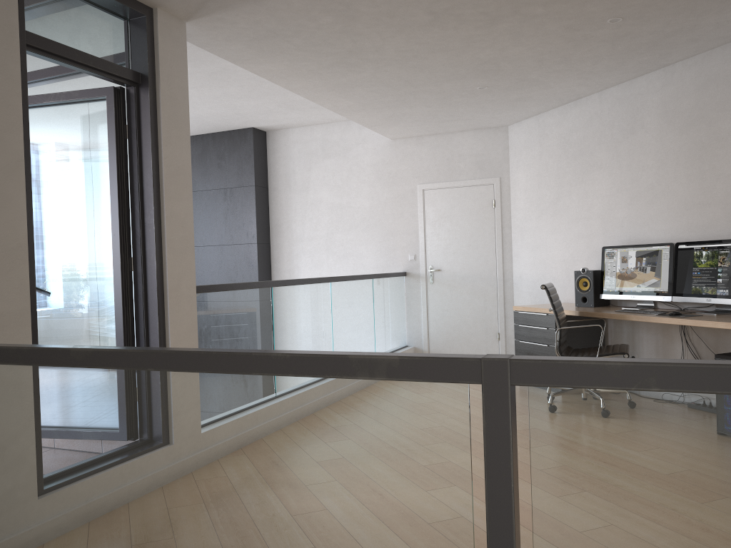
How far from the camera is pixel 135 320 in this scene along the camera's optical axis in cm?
364

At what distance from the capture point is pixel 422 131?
7.23 meters

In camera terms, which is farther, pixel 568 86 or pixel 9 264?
pixel 568 86

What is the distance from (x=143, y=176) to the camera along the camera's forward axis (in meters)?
3.60

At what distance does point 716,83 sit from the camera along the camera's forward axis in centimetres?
467

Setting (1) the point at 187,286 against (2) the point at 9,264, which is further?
(1) the point at 187,286

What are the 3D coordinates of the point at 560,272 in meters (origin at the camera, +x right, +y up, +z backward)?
(1.96, 0.01, -6.36)

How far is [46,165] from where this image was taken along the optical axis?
12.2 feet

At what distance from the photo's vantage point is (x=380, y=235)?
7726 millimetres

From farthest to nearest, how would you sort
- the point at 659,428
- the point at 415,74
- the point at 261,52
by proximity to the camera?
the point at 415,74 → the point at 261,52 → the point at 659,428

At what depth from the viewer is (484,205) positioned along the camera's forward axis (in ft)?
23.7

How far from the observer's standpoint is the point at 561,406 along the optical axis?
3.82ft

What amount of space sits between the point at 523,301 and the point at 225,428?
231 inches

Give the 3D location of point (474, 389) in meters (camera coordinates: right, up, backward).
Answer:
(1.02, -1.08, -5.91)

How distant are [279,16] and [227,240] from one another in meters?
4.74

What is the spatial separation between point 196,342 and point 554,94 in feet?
13.0

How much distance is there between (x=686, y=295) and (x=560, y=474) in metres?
4.19

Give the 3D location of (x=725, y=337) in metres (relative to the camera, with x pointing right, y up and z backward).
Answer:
(2.66, -0.47, -4.67)

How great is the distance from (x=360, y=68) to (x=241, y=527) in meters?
4.04

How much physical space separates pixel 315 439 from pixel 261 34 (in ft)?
11.0

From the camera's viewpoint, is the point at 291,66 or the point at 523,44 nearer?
the point at 523,44

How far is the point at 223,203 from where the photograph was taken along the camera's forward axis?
8231 millimetres

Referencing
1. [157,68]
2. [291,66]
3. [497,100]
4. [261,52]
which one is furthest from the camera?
[497,100]
